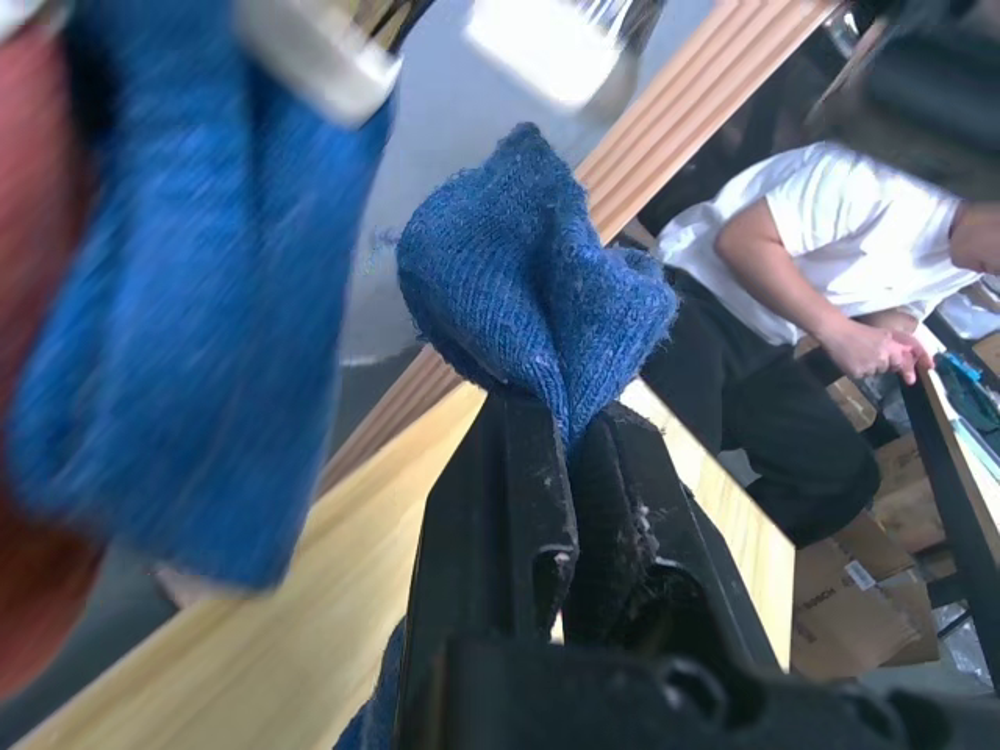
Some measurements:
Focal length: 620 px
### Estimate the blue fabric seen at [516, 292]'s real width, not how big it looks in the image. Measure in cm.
roughly 2.9 centimeters

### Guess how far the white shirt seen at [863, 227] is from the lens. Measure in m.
0.913 meters from the camera.

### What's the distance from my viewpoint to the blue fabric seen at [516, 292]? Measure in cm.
Roughly 8.8 centimeters.

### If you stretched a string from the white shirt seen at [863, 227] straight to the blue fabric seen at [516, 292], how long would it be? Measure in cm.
Around 101.4 centimeters, point to point.

